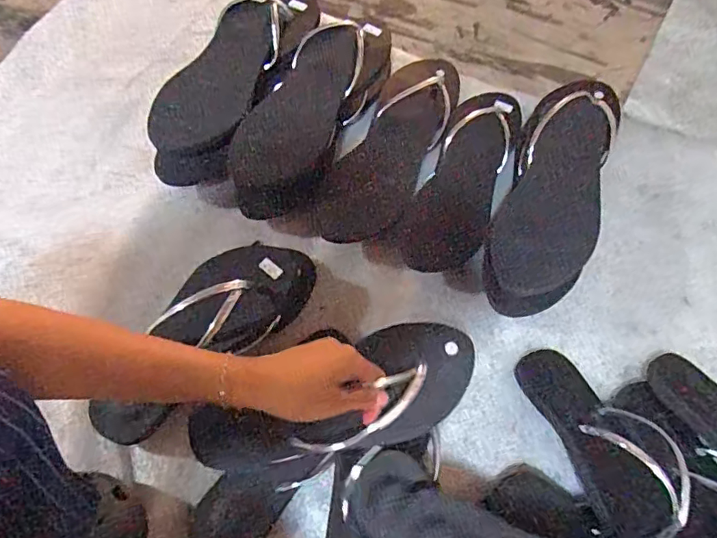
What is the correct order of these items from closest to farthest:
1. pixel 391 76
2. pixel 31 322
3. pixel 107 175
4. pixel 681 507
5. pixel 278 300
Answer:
pixel 31 322 → pixel 681 507 → pixel 278 300 → pixel 107 175 → pixel 391 76

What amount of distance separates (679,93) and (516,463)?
0.577 meters

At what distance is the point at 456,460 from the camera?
1.781 feet

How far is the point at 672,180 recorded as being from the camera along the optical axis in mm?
690

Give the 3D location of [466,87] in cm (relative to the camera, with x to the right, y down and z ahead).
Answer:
(15.6, -26.1, 77.0)

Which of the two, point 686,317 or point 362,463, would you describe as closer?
point 362,463

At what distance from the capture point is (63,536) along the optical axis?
14.11 inches

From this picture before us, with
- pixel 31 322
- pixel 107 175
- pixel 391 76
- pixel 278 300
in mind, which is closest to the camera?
pixel 31 322

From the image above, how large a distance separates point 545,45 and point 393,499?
0.686 metres

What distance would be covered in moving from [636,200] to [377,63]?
0.379m

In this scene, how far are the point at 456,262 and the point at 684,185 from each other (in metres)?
0.326

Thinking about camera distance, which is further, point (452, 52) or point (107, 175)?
point (452, 52)

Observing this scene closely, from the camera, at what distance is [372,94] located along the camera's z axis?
0.711 m

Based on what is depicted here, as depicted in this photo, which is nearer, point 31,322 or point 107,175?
point 31,322

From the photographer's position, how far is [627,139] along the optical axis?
715 mm

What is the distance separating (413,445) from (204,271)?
0.271 metres

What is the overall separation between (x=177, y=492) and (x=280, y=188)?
349 mm

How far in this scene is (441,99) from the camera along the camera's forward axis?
691 millimetres

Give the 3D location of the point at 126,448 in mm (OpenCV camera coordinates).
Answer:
(-224, 174, 519)

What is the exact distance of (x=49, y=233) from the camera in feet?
2.024

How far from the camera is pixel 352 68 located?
0.662 m

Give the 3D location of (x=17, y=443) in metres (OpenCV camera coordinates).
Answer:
(-0.211, 0.108, 0.331)

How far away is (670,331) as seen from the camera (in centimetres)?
60.2
